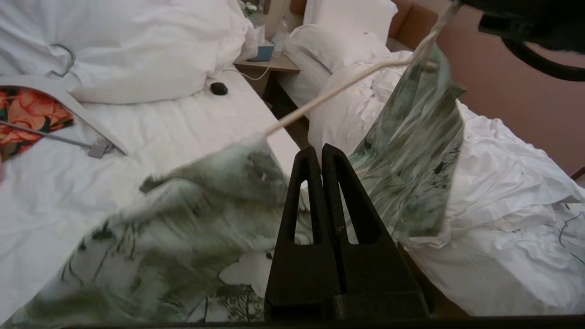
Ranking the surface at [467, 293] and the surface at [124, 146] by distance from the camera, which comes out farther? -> the surface at [467, 293]
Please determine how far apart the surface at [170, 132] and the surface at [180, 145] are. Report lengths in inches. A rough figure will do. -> 2 inches
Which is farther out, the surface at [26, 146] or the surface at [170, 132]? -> the surface at [170, 132]
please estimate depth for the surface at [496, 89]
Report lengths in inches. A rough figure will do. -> 84 inches
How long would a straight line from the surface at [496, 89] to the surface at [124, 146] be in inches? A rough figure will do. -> 95 inches
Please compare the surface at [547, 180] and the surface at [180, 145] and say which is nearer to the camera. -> the surface at [180, 145]
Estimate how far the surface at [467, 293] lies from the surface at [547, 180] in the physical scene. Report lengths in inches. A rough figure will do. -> 22 inches
